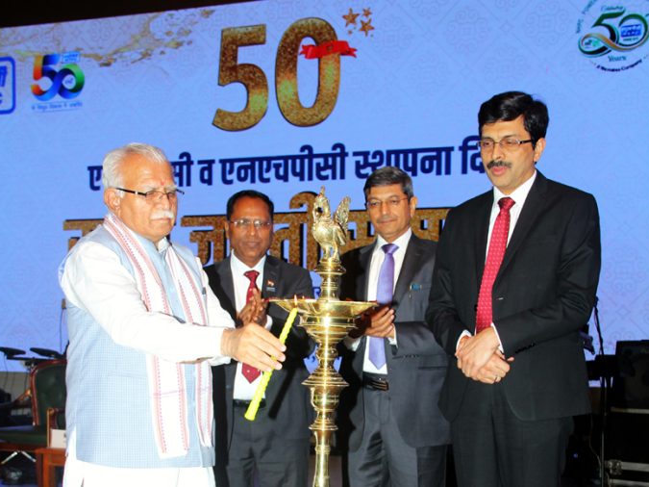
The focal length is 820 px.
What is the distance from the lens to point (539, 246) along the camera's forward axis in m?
2.49

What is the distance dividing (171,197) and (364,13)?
4.11 m

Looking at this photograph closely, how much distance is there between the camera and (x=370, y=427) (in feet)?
10.4

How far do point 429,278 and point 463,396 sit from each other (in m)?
0.79

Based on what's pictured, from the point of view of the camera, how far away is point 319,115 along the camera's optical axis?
20.2 feet

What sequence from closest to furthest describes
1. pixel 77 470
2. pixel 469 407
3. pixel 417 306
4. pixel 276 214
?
pixel 77 470, pixel 469 407, pixel 417 306, pixel 276 214

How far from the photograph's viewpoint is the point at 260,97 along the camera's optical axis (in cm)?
639

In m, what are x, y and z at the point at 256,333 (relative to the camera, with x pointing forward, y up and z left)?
(1.79, -0.20, 0.15)

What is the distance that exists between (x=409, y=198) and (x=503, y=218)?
0.87m

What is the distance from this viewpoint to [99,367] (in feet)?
6.86

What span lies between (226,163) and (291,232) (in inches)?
30.1

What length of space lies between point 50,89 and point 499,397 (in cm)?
564

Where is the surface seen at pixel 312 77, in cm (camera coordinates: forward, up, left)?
(625, 127, 10)

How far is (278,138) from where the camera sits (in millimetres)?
6306

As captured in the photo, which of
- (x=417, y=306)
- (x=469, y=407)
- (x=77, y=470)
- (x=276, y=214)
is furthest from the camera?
(x=276, y=214)

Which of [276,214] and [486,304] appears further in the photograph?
[276,214]

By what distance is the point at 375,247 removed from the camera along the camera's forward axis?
11.4ft

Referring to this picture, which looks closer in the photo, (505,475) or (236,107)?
(505,475)

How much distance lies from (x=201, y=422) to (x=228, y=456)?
110 centimetres

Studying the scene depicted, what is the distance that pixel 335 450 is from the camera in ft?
18.2

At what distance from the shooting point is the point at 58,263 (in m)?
6.86

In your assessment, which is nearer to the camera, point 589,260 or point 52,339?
point 589,260

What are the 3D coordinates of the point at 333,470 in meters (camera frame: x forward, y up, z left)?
(5.58, -1.54, -0.06)
